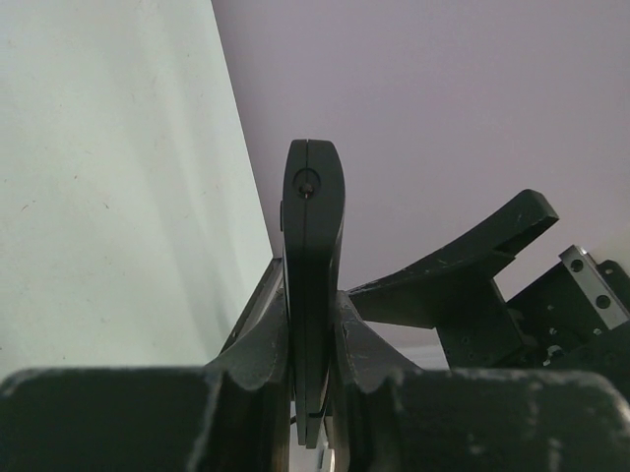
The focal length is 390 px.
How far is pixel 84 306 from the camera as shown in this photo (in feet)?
0.864

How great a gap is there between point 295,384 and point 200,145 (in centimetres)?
42.7

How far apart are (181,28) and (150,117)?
0.551 feet

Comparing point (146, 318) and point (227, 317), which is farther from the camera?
point (227, 317)

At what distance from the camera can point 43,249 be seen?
239 mm

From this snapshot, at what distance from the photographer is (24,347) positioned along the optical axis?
21.6 cm

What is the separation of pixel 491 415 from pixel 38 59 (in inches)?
12.93

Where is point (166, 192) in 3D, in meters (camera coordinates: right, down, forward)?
(-0.155, -0.048, 0.391)

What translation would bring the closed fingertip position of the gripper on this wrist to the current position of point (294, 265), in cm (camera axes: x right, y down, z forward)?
(-0.3, -1.2, -6.3)

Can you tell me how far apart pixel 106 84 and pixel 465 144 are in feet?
1.838

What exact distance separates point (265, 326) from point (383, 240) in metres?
0.666

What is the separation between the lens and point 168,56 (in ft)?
1.410

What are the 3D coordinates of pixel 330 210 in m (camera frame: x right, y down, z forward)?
(0.003, -0.006, 0.086)

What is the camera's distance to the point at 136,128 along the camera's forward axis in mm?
353

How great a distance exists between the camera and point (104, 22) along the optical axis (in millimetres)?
326

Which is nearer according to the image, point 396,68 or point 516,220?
point 516,220

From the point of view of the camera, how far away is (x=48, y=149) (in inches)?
9.94

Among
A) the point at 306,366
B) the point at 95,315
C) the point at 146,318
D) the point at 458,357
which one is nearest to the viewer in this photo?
the point at 306,366

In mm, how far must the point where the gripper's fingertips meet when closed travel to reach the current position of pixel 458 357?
121

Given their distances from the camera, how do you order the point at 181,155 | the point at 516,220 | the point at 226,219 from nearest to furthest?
the point at 516,220 < the point at 181,155 < the point at 226,219

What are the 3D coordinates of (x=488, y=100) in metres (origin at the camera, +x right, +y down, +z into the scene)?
(0.286, -0.233, 0.641)

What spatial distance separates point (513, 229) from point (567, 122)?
581 mm

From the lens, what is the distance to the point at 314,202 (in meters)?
0.086

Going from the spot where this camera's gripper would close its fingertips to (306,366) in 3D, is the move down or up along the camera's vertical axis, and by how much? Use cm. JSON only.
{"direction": "down", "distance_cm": 1.8}

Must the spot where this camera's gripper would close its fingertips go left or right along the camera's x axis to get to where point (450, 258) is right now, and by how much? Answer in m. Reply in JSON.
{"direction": "right", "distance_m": 0.072}

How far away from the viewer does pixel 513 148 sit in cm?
66.4
